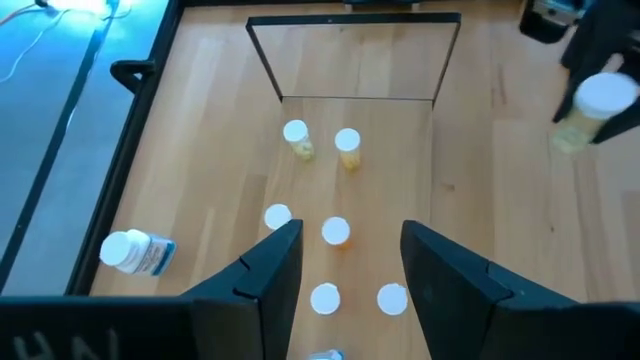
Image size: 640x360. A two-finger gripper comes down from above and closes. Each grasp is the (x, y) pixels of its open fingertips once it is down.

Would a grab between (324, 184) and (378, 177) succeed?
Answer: No

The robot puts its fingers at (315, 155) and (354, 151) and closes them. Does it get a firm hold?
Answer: No

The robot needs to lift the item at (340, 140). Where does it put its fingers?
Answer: [[330, 153], [369, 151]]

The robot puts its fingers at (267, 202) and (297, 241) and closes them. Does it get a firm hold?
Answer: Yes

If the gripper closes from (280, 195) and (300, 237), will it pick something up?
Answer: Yes

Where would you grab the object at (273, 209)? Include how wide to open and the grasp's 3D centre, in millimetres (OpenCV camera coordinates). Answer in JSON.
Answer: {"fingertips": [[264, 228], [303, 212]], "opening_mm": 46, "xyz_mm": [-42, 41, 355]}

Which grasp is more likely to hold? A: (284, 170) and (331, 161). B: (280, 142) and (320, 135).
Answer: B

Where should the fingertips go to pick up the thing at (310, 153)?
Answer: [[283, 151], [318, 134]]

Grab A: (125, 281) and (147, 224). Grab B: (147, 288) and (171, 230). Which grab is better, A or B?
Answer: A

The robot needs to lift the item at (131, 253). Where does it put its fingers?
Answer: [[118, 285], [151, 219]]

